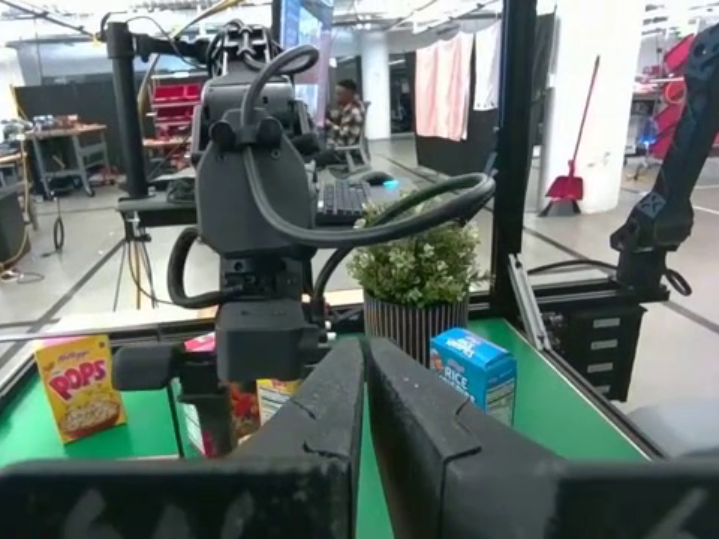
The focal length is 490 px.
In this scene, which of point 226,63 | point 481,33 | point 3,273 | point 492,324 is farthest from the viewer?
point 481,33

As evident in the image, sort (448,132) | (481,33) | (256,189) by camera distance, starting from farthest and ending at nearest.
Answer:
(448,132), (481,33), (256,189)

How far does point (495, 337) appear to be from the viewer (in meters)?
0.739

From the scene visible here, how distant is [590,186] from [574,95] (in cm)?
78.2

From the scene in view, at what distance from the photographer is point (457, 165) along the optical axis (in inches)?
196.24

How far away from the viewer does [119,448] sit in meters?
0.515

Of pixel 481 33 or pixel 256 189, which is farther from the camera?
pixel 481 33

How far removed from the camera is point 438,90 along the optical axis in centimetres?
482.7

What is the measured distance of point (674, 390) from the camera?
2.119 m

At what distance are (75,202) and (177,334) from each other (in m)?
5.160

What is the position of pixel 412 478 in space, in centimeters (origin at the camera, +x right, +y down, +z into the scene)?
(0.8, 3.0, 7.1)

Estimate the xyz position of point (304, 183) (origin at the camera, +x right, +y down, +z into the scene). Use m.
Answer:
(-0.030, -0.046, 0.261)

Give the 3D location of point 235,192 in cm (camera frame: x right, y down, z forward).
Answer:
(-6.6, -4.1, 25.4)

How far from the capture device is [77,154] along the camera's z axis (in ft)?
15.537

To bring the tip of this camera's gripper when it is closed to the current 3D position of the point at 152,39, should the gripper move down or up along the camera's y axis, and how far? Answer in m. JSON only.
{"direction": "up", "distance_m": 0.547}

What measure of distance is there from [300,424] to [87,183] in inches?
226.82

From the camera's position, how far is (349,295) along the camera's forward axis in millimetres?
875

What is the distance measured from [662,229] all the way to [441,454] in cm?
84.7

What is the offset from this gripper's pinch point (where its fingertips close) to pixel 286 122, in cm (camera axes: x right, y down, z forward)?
(-5.1, -12.1, 21.9)

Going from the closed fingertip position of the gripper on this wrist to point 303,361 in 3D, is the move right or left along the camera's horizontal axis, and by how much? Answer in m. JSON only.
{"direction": "left", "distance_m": 0.033}

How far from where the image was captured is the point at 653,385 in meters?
2.156

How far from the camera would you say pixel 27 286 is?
11.088 feet

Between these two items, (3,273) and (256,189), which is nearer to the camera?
(256,189)

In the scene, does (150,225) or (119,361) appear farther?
(150,225)

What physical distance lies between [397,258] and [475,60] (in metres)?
4.654

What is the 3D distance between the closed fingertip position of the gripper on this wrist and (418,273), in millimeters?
456

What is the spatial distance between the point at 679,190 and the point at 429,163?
443.0cm
